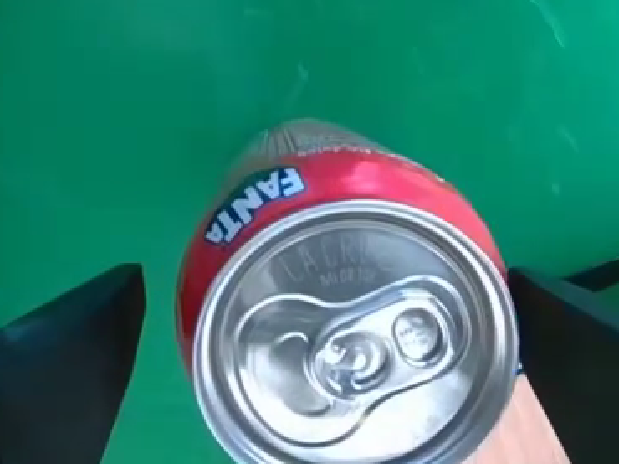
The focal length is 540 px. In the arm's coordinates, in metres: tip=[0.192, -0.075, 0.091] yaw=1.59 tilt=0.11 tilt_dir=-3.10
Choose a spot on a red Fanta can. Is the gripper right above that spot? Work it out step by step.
Red Fanta can: pixel (347, 330)
Where the gripper would land: (325, 287)
Gap right in the image ≈ 0.002 m
Gap up in the image ≈ 0.002 m
Image right, in the arm's axes = (cos(yaw), sin(yaw)) = (cos(1.59), sin(1.59)) = (-0.019, 1.000)
Image up, in the arm's axes = (-sin(yaw), cos(yaw)) = (-1.000, -0.019)
Move = gap right · image right + gap up · image up = 0.002 · (-0.019, 1.000) + 0.002 · (-1.000, -0.019) = (-0.002, 0.002) m
Target = tip + move = (0.192, -0.075) + (-0.002, 0.002) = (0.190, -0.073) m
Distance to move = √((-0.002)² + 0.002²) = 0.003 m
Lined up (within 0.02 m)? 0.003 < 0.02, so yes
